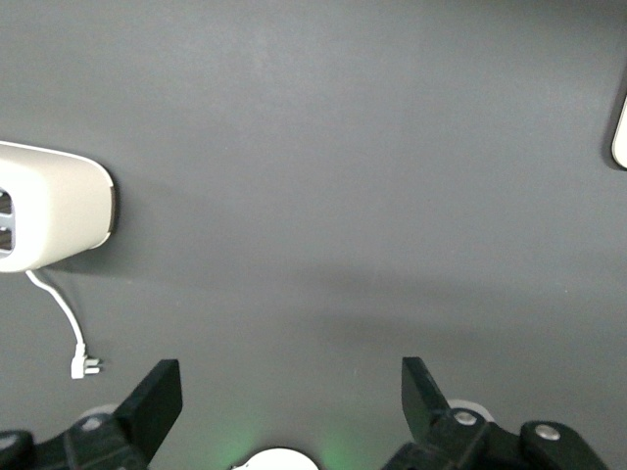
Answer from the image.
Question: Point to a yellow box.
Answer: yellow box not found

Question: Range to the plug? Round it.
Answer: 0.61m

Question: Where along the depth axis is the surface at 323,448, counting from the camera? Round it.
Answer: 0.66m

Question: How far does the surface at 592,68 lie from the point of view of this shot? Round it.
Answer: 0.52m

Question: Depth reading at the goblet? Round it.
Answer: not in this picture

